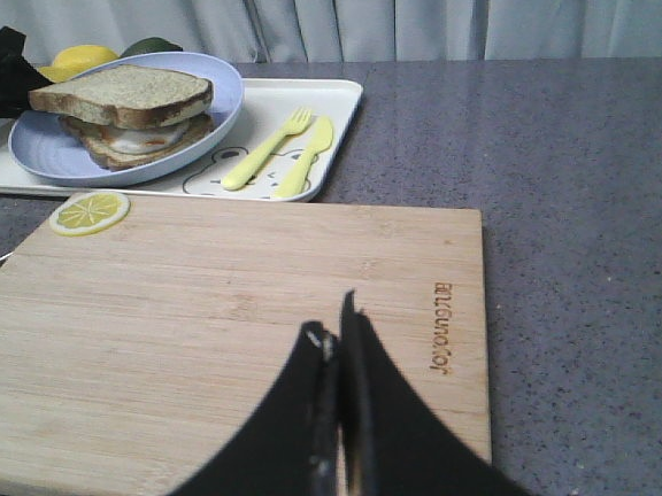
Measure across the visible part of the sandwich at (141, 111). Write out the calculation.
Real size ≈ 14.6 cm
Opposite edges: (69, 133), (213, 90)
Size in pixels = √((213 - 69)² + (133 - 90)²) = 150 px
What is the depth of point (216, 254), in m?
0.39
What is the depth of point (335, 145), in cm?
52.5
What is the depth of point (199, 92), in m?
0.50
